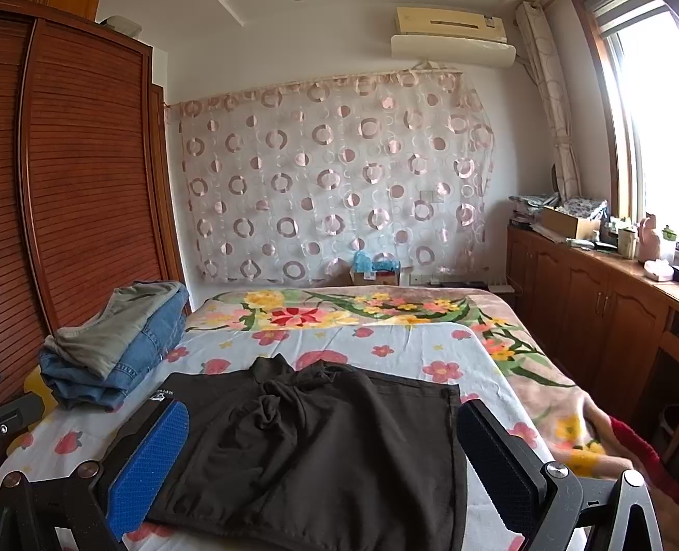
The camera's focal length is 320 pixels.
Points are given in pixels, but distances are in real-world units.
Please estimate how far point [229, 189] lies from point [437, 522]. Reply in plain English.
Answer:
They're about 2.32 meters apart.
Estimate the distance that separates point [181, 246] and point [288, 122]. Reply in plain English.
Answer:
1.25 meters or so.
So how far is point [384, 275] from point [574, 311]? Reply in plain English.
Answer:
Roughly 1.15 meters in a straight line.
